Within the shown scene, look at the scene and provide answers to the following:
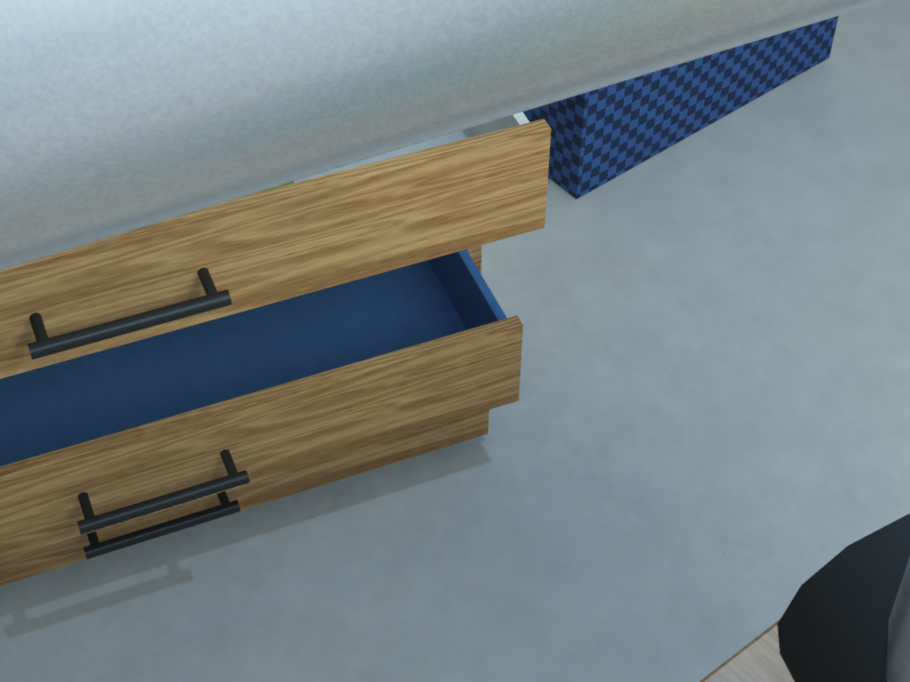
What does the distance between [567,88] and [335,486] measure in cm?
125.5

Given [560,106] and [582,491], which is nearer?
[582,491]

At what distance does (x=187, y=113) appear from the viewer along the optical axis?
20.5 centimetres

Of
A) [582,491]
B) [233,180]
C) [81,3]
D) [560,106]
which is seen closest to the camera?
[81,3]

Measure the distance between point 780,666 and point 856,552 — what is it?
0.157 m

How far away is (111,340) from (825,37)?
3.615 feet

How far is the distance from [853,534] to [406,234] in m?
0.560

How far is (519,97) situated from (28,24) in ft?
0.229

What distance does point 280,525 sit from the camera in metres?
1.438

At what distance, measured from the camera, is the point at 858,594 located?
50.8 cm

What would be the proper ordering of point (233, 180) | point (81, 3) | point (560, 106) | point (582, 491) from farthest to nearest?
point (560, 106)
point (582, 491)
point (233, 180)
point (81, 3)

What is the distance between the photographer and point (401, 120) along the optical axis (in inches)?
8.68

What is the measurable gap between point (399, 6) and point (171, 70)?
1.20 inches

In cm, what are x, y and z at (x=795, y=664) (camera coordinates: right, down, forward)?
(11.6, 11.0, 53.4)

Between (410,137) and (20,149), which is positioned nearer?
(20,149)

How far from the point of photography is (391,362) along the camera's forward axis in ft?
4.167

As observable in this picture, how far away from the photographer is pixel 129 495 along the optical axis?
1258 mm

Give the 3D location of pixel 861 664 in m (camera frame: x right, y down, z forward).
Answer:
(0.129, 0.103, 0.500)

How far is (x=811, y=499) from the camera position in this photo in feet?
4.797

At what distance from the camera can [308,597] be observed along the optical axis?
1385 millimetres

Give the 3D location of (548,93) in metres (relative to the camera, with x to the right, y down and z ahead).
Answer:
(0.014, -0.036, 0.231)

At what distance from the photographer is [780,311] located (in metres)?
1.628
